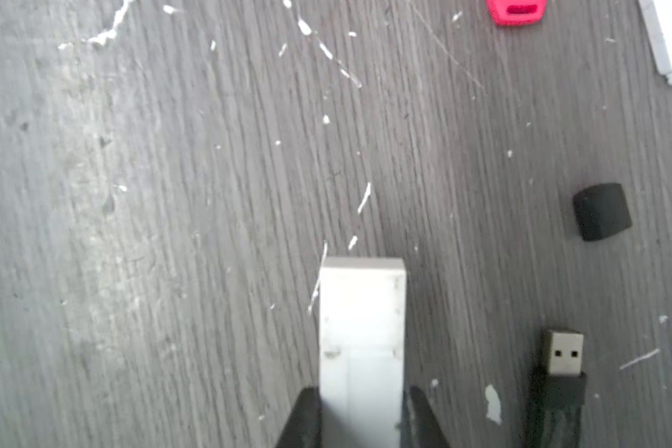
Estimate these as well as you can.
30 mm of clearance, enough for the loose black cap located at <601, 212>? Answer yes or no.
yes
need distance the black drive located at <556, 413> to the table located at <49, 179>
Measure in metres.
0.166 m
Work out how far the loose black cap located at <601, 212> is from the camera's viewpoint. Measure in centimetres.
13.7 cm
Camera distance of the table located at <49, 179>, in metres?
0.117 m
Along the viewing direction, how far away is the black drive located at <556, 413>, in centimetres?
13.4 cm
